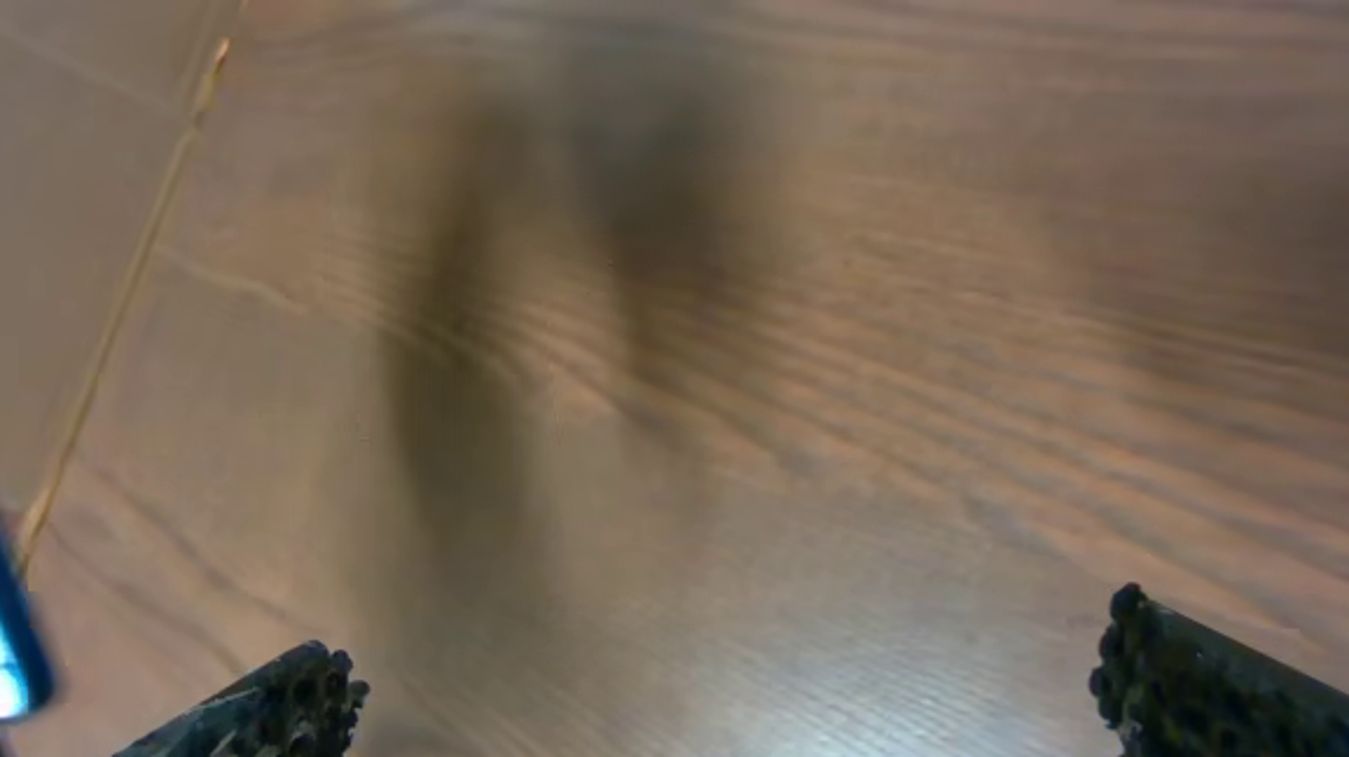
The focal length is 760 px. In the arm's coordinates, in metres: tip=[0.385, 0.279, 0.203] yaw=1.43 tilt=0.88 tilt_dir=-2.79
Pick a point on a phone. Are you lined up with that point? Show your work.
Phone: pixel (3, 669)
Going straight down, the gripper lands at: (989, 669)
Offset right in the picture ≈ -0.158 m
Offset up in the picture ≈ 0.000 m
Picture right, in the arm's axes = (cos(yaw), sin(yaw)) = (cos(1.43), sin(1.43)) = (0.140, 0.990)
Picture up, in the arm's axes = (-sin(yaw), cos(yaw)) = (-0.990, 0.140)
Move = offset right · picture right + offset up · picture up = -0.158 · (0.140, 0.990) + 0.000 · (-0.990, 0.140) = (-0.022, -0.156) m
Goal = tip + move = (0.385, 0.279) + (-0.022, -0.156) = (0.363, 0.123) m
Length of the move = √((-0.022)² + (-0.156)²) = 0.158 m
Lined up (within 0.02 m)? 0.158 ≥ 0.02, so no
